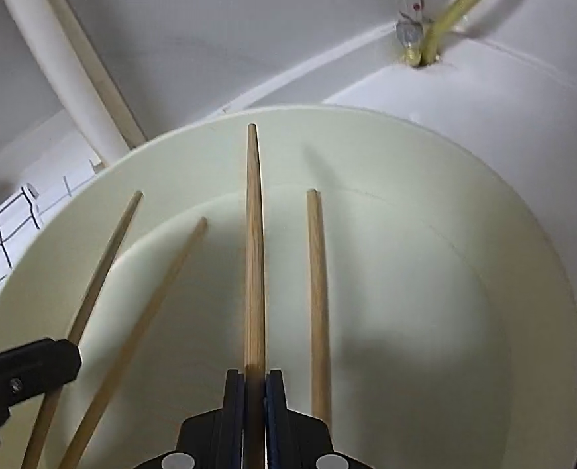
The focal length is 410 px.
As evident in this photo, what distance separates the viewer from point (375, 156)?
231 millimetres

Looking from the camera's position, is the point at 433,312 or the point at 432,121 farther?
the point at 432,121

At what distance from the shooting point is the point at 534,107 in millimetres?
321

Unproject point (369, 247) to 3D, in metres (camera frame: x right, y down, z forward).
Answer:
(0.046, 0.007, 0.228)

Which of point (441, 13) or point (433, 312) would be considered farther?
point (441, 13)

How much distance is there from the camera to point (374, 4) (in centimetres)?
36.4

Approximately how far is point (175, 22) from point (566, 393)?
0.318 meters

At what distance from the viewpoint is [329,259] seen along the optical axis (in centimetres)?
22.7

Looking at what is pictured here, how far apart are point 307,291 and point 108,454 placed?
0.140m

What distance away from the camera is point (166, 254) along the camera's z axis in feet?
0.846

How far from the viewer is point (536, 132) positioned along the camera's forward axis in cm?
30.3

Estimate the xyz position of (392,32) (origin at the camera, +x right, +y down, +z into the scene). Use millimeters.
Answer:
(111, -213, 381)

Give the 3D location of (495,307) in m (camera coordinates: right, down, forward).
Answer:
(0.106, 0.033, 0.185)

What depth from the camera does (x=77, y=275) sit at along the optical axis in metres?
0.244

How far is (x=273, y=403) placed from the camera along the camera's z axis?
9.9 cm

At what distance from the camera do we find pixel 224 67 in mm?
315

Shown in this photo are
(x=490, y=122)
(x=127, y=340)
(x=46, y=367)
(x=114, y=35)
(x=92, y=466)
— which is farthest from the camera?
(x=490, y=122)

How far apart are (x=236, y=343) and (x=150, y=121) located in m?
0.189

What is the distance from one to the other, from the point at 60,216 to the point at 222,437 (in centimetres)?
20.4

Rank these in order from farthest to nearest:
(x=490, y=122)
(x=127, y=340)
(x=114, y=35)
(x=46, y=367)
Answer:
(x=490, y=122) → (x=114, y=35) → (x=127, y=340) → (x=46, y=367)

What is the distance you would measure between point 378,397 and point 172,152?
0.189 metres

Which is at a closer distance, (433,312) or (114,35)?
(433,312)

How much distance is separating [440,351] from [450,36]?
33.5 cm
